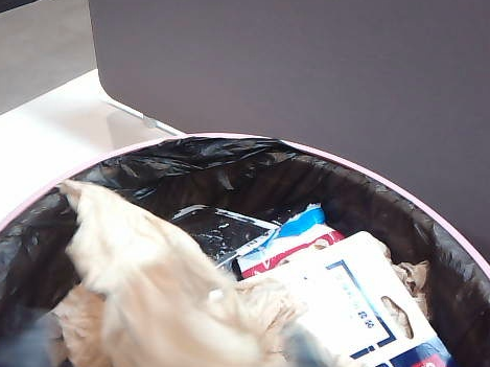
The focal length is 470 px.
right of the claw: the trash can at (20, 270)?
no
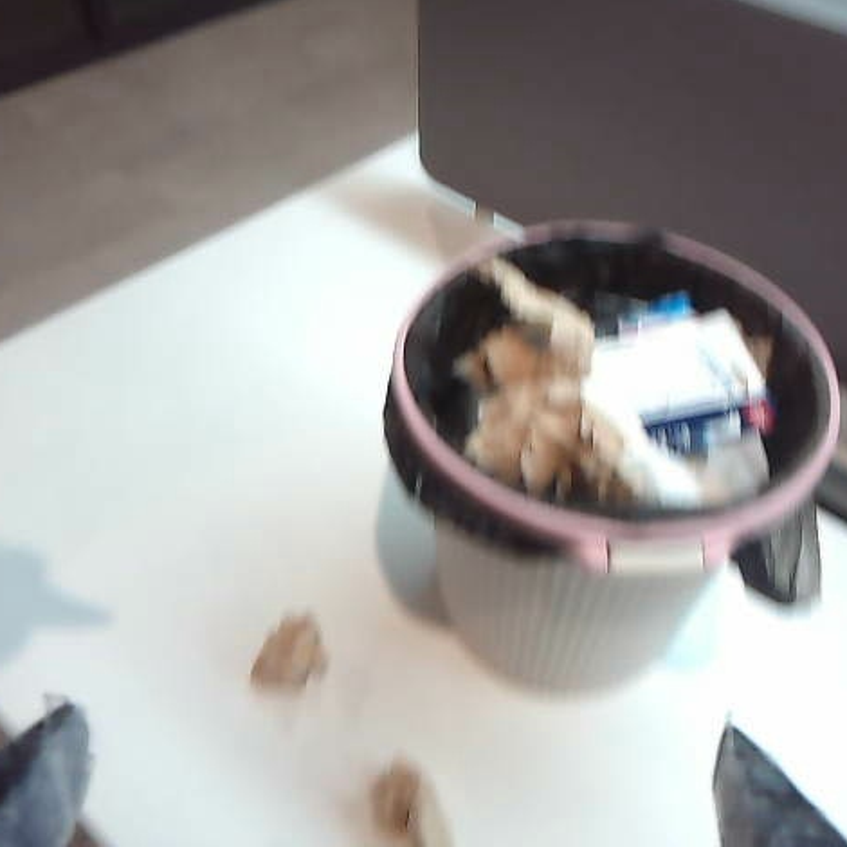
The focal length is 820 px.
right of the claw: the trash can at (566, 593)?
yes
